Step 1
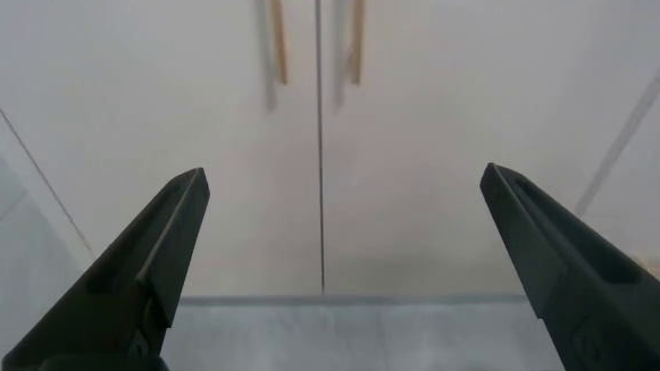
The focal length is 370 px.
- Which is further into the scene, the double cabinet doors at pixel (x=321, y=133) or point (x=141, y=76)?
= double cabinet doors at pixel (x=321, y=133)
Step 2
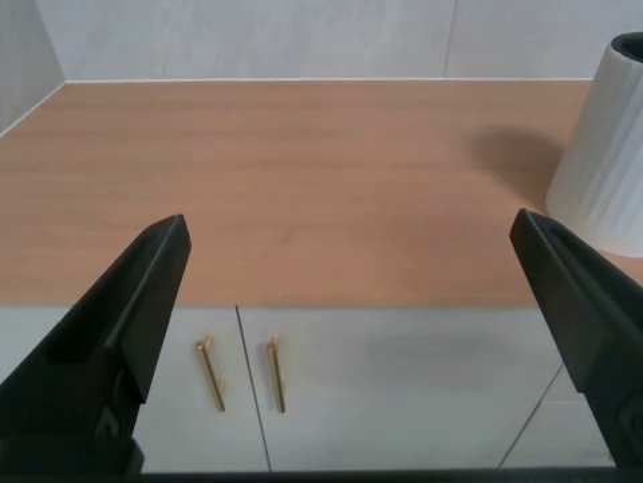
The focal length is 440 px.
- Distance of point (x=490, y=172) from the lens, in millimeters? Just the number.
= 628
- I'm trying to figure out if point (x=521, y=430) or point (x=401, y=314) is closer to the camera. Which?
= point (x=401, y=314)
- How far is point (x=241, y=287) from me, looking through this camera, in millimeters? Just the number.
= 448
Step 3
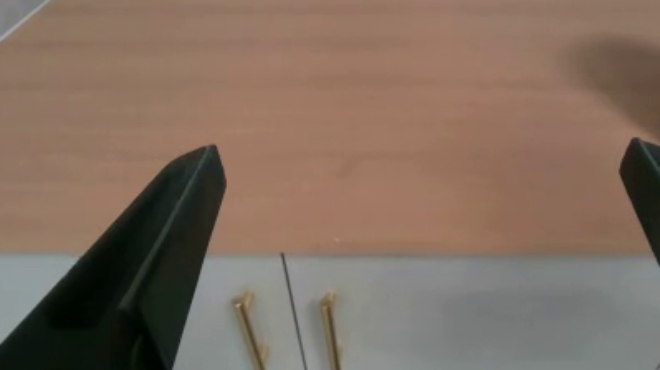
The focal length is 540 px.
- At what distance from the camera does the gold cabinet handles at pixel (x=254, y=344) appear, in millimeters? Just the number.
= 539
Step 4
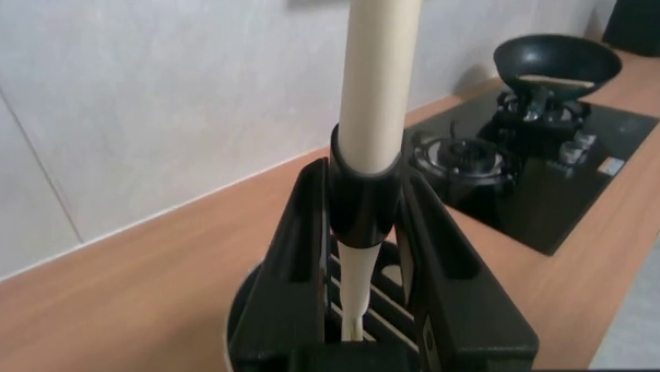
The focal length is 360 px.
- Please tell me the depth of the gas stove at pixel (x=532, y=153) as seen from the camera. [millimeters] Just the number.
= 707
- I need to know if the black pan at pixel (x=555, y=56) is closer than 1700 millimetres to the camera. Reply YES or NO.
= YES.
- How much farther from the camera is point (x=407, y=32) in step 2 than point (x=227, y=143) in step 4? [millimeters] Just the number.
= 165
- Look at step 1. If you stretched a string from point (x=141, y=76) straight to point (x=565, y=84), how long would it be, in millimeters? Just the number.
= 498
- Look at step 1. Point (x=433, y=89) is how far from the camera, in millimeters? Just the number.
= 450
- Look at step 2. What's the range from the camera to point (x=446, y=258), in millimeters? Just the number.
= 487
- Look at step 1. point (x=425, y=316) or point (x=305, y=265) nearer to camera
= point (x=305, y=265)
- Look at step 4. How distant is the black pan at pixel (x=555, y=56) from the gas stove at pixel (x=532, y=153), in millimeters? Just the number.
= 375
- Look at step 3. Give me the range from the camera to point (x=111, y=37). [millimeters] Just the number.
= 768
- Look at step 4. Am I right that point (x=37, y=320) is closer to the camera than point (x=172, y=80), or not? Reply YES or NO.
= YES.
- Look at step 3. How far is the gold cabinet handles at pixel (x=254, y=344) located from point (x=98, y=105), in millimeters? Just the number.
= 324
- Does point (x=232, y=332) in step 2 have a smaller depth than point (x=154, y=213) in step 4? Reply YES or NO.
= YES.
